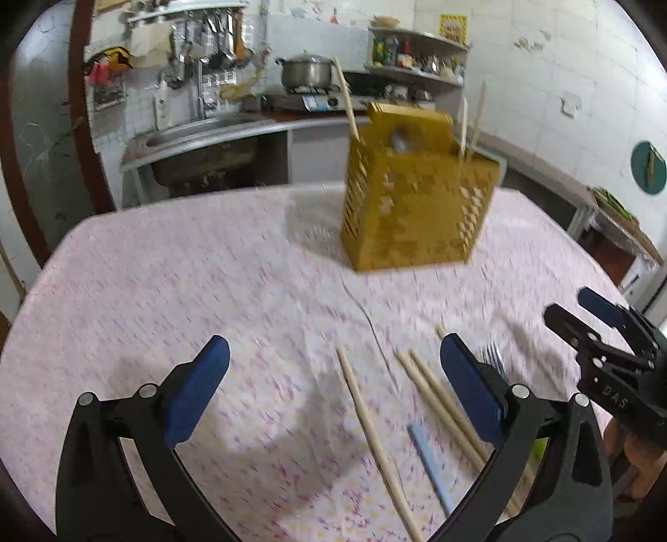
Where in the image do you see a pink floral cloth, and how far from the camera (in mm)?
(209, 292), 231 mm

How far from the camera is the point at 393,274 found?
10.58 inches

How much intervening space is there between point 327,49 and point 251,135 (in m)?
0.983

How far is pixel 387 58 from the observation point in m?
1.349

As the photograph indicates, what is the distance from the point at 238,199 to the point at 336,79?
1.507m

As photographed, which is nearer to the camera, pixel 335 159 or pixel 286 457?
pixel 286 457

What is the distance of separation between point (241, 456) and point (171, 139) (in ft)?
3.774

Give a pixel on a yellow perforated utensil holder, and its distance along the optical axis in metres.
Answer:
[417, 200], 0.224 metres

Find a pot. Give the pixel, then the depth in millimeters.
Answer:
(307, 73), 911 millimeters

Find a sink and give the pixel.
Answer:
[200, 129]

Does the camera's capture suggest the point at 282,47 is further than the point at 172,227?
Yes

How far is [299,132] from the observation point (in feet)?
2.995

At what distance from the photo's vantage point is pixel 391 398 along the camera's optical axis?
0.553ft

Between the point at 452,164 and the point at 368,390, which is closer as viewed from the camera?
the point at 368,390

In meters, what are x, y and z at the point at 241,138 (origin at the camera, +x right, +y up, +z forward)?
(-0.337, 0.468, 0.822)

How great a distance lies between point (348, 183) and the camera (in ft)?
0.871

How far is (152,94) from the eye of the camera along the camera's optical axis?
790 millimetres

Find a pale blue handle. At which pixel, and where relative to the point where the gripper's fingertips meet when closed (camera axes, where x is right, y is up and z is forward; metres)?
(430,467), offset (0.066, -0.103, -0.005)

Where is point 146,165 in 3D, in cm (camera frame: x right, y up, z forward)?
(-65.6, 35.2, 68.1)

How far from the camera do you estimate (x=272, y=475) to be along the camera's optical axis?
0.397ft

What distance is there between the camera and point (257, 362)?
0.184 m

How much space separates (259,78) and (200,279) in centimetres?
135.4
